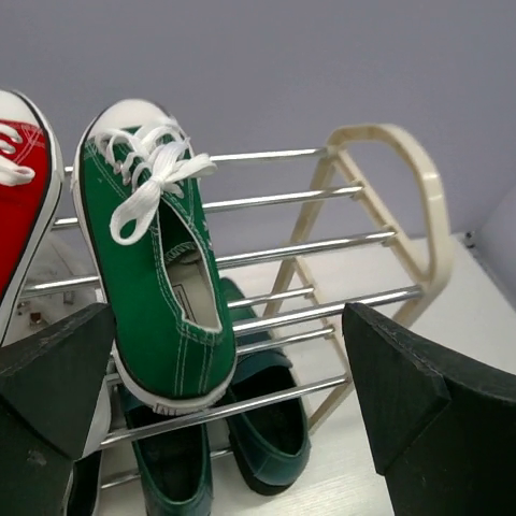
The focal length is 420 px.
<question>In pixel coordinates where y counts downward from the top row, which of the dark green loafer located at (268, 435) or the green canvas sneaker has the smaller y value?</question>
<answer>the green canvas sneaker</answer>
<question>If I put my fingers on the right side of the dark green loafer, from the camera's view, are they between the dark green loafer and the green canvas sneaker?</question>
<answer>no</answer>
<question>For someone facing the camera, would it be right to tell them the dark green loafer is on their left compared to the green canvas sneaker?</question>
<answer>yes</answer>
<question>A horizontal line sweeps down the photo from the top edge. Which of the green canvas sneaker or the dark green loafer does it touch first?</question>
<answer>the green canvas sneaker</answer>
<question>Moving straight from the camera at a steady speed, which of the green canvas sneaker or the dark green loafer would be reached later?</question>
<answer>the dark green loafer</answer>
